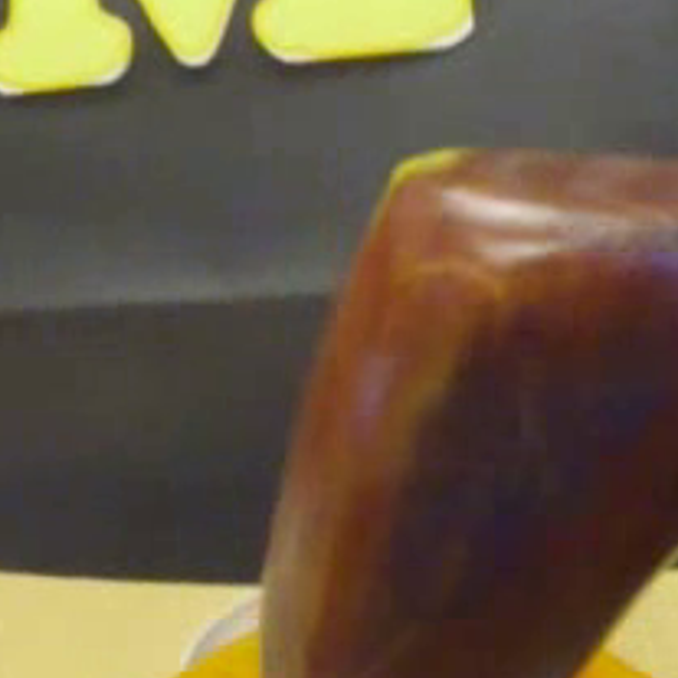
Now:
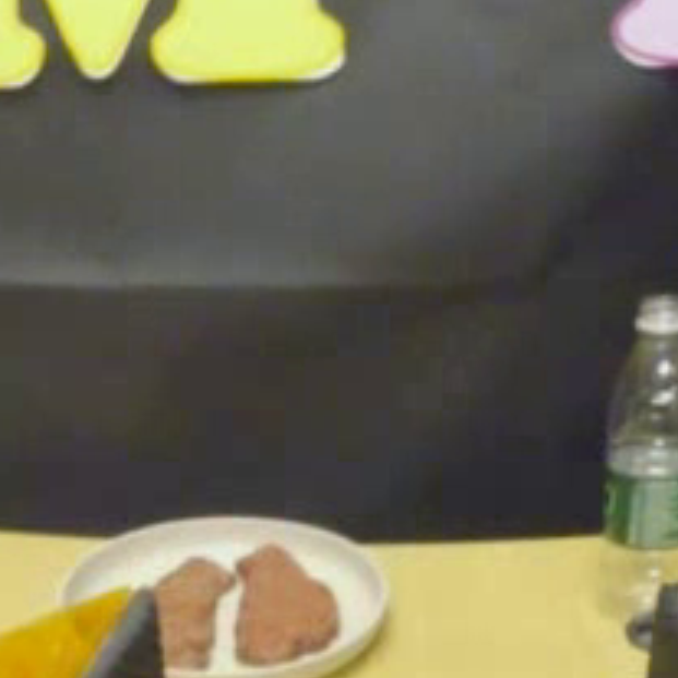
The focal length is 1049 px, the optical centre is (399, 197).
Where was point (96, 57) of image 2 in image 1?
[192, 41]
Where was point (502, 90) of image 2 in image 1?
[659, 43]
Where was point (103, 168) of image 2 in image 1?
[211, 165]
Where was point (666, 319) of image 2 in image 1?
out of view
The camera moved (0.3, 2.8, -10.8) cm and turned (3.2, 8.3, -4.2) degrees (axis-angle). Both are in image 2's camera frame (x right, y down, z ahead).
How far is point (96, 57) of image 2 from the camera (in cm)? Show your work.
Match in image 1: (192, 41)
Lens distortion: too large to triangulate
Depth: about 79.7 cm
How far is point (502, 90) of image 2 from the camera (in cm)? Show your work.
Match in image 1: (659, 43)
Lens distortion: too large to triangulate
Depth: about 80.6 cm
